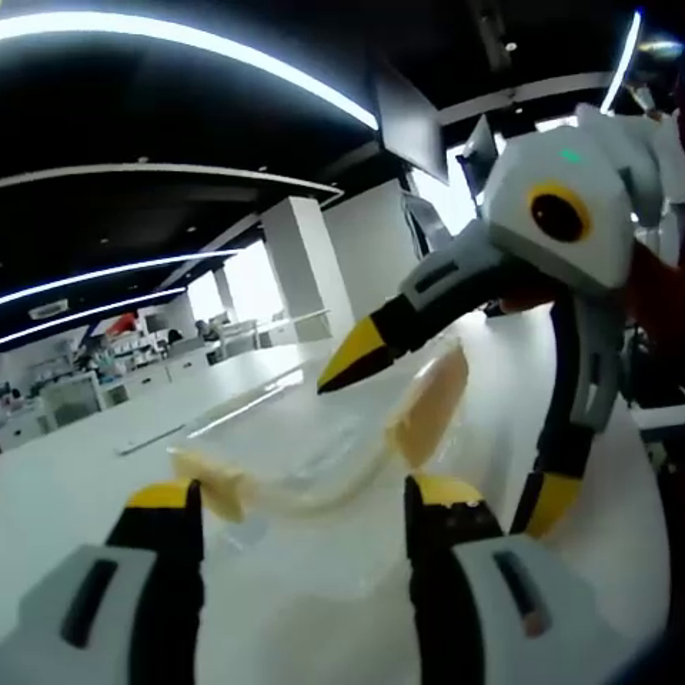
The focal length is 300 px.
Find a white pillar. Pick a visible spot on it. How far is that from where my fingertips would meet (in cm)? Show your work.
Where the fingertips would meet: at (293, 456), depth ~ 12.4 cm
White pillar: at (298, 243), depth ~ 462.0 cm
Forward = object depth - fingertip depth = 462.0 - 12.4 = 449.6 cm
Right of the fingertips ~ -0.5 cm
Down from the fingertips ~ -160.0 cm
Total distance = sqrt(forward**2 + right**2 + down**2) = sqrt(449.6**2 + (-0.5)**2 + (-160.0)**2) = 477.2 cm
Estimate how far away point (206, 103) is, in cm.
204.2
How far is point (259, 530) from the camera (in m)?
0.175
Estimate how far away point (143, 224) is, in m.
3.817
